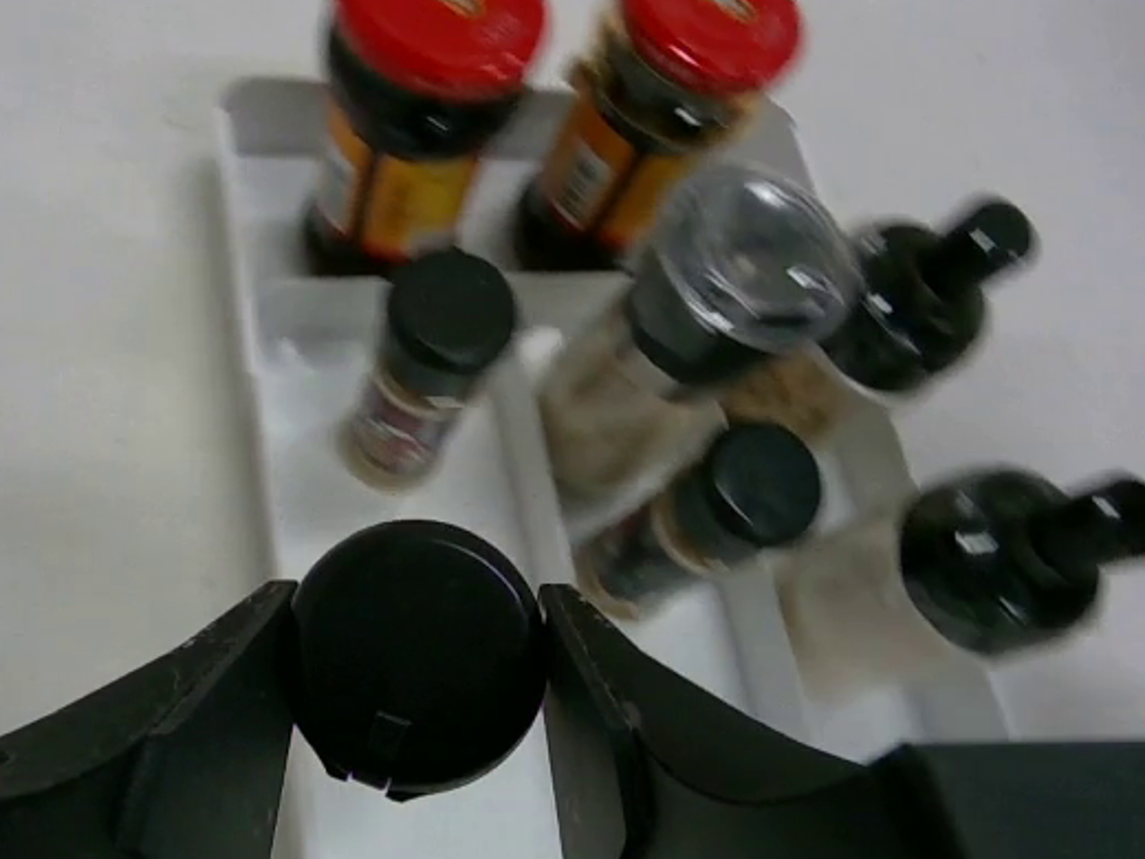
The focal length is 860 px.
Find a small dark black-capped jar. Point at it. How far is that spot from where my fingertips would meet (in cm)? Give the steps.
Where the fingertips would meet: pixel (419, 603), depth ≈ 14.9 cm
Small dark black-capped jar: pixel (450, 309), depth ≈ 24.3 cm
Forward = object depth - fingertip depth = 24.3 - 14.9 = 9.4 cm
Right of the fingertips ≈ 0.6 cm
Down from the fingertips ≈ -7.3 cm
Straight-line distance = sqrt(forward^2 + right^2 + down^2) = sqrt(9.4^2 + 0.6^2 + (-7.3)^2) = 11.9 cm
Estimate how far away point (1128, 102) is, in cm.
55.2
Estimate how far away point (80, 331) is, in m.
0.330
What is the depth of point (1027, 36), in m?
0.549
